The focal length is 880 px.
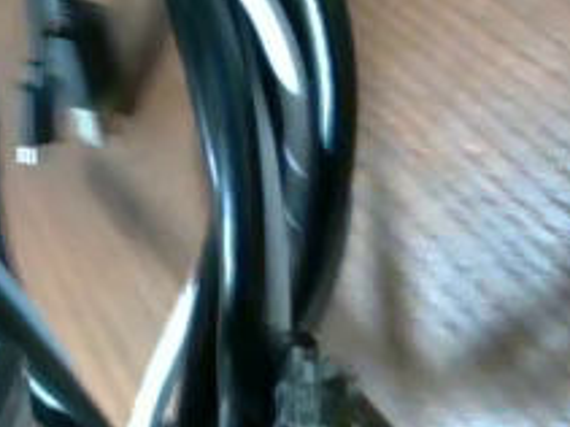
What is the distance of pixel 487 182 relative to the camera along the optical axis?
145mm

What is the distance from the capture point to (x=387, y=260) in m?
0.16

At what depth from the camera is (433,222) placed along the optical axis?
0.503 feet

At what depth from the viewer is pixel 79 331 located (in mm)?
234

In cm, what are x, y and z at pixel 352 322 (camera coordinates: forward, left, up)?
(16.7, -1.1, -1.9)

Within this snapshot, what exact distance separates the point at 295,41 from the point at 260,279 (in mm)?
29

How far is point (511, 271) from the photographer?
0.14 m

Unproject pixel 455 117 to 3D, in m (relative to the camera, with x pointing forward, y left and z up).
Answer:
(0.149, -0.027, 0.016)

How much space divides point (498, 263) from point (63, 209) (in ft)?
0.42

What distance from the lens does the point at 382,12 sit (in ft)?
0.51

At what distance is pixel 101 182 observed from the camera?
8.73 inches

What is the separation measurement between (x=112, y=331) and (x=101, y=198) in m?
0.03

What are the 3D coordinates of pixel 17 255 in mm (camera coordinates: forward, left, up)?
(255, 80, -13)

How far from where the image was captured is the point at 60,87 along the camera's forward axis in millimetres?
219

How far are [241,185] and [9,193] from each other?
167mm

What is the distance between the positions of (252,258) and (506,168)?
0.05m

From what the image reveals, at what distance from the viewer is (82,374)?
9.23 inches

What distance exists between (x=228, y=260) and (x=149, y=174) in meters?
0.10
